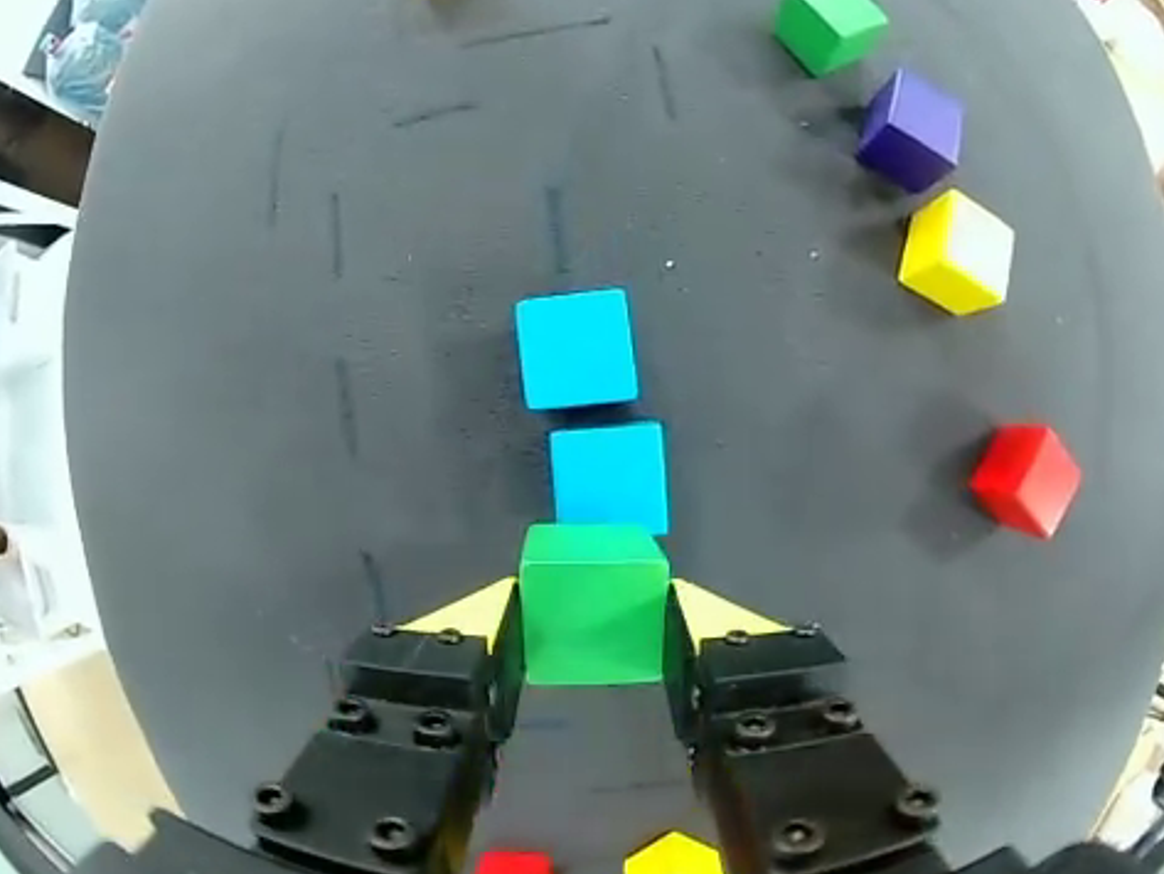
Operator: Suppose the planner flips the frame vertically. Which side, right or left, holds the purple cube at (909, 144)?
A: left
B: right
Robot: B
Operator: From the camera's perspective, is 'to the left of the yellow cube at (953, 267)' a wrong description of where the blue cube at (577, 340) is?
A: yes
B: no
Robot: B
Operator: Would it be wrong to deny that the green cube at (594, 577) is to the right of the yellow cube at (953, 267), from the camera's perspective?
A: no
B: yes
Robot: A
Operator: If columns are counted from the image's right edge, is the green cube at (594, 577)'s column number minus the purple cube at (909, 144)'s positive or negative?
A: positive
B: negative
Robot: A
